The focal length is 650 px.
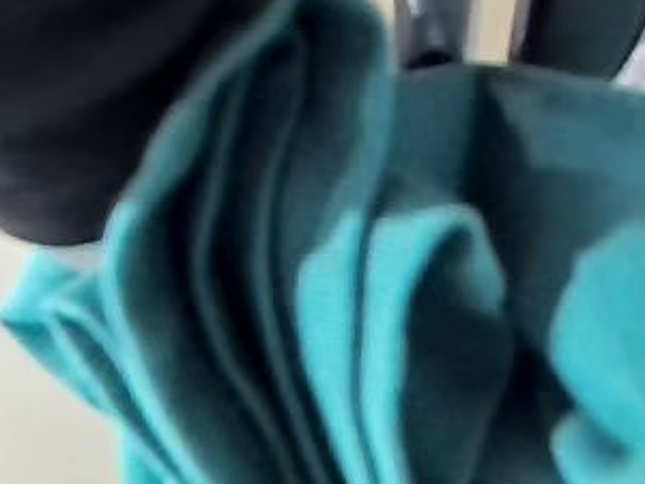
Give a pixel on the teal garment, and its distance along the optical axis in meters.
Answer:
(643, 371), 0.061 meters

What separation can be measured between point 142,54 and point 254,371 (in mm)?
33

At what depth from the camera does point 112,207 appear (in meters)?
0.070

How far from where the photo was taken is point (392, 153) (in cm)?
7.3

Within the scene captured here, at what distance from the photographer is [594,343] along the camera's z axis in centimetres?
6.3

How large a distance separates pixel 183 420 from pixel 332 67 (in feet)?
0.124

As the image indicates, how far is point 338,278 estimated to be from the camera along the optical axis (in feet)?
0.204

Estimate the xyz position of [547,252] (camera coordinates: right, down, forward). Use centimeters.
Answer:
(2.4, 0.1, 6.7)

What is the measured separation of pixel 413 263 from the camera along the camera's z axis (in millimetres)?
60

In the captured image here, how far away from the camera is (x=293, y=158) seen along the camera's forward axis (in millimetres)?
66

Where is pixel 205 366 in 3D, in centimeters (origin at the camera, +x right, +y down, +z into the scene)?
(-1.1, 1.2, 6.9)

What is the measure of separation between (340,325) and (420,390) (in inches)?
0.43

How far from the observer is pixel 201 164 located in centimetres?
6.4

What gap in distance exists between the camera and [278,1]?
6.0 centimetres

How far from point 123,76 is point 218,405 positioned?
0.034 metres
